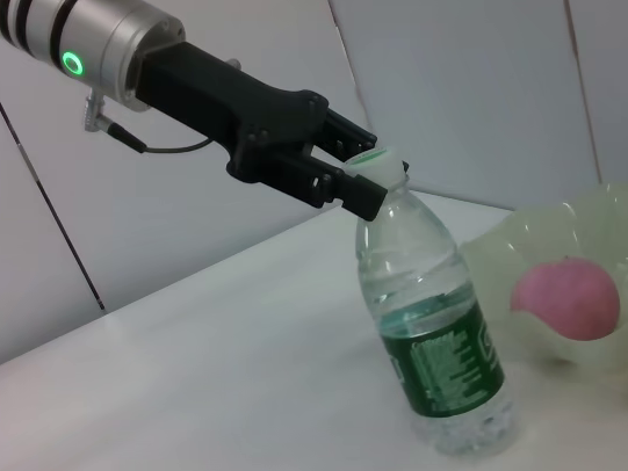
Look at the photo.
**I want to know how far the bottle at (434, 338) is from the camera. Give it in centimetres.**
37.8 centimetres

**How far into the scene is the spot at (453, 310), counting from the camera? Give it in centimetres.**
37.9 centimetres

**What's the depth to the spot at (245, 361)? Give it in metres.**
0.615 metres

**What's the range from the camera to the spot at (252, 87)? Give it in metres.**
0.378 metres

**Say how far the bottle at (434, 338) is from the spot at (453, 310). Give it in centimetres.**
1.8 centimetres

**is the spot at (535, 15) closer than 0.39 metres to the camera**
No

